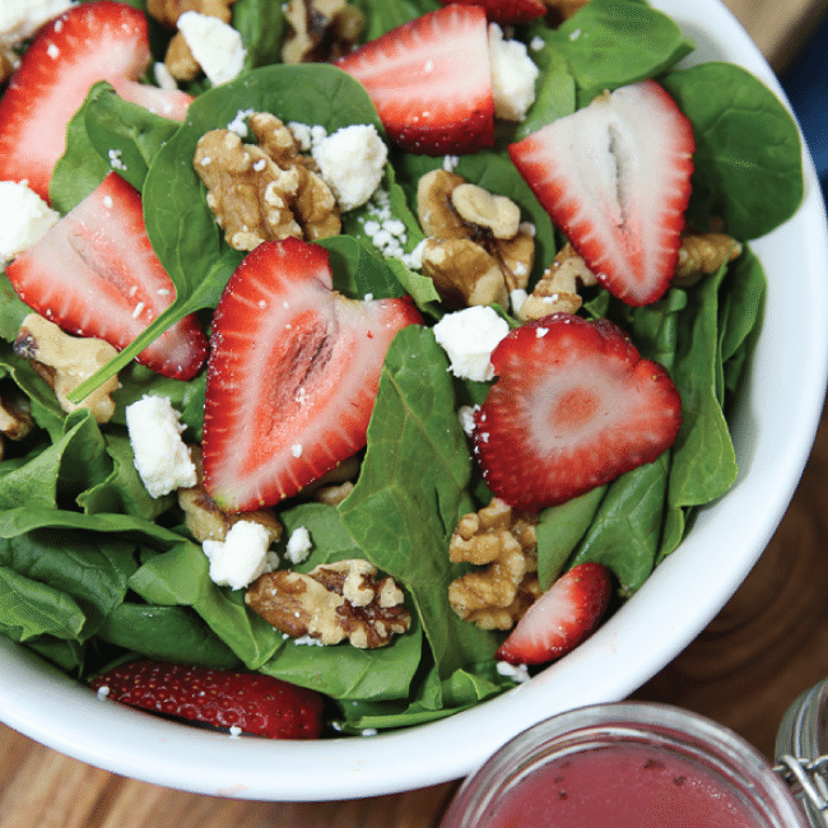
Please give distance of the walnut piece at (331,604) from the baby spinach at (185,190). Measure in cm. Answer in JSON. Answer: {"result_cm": 6.8}
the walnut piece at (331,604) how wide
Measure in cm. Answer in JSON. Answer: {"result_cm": 1.3}
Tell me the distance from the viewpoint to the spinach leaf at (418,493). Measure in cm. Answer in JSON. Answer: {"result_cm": 20.1}
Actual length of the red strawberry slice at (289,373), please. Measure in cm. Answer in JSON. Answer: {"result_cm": 4.1}
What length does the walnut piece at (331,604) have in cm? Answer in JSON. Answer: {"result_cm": 2.5}
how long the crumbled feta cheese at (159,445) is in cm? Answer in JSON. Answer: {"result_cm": 1.5}
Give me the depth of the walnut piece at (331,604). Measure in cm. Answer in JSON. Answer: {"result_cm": 20.2}
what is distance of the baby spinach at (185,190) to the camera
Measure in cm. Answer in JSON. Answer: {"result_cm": 20.6}
